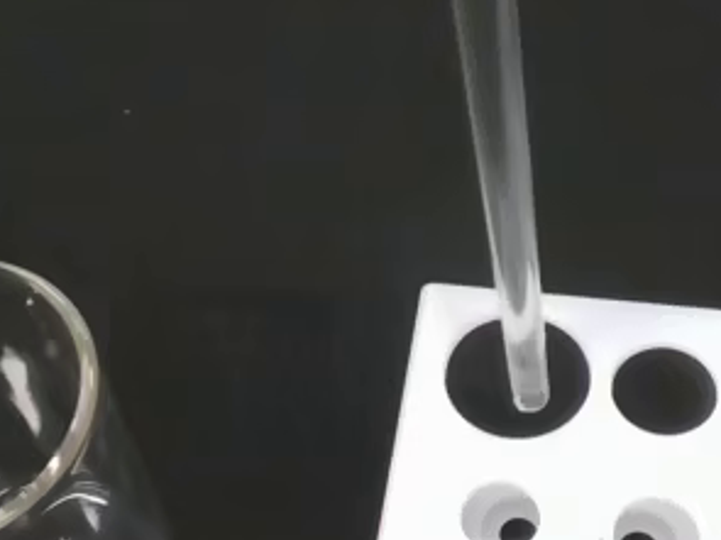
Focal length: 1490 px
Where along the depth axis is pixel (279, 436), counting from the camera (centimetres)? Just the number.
41.0
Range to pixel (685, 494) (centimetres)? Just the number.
29.6
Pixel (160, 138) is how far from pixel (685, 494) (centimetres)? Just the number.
23.5
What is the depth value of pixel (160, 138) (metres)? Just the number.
0.474
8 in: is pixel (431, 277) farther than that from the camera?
Yes.
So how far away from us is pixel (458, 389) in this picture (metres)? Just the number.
0.329
